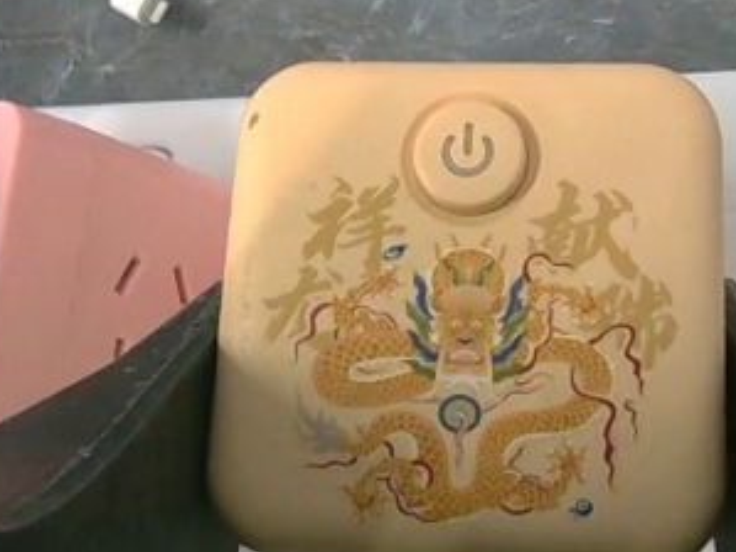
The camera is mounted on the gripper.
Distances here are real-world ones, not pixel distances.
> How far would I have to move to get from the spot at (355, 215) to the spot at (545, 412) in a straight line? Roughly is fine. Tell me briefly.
1 in or so.
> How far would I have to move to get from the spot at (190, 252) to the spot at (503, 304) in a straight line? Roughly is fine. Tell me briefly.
4 in or so.
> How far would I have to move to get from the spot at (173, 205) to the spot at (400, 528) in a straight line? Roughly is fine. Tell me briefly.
4 in or so.
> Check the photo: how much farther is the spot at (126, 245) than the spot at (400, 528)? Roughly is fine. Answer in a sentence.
The spot at (126, 245) is 3 in farther back.
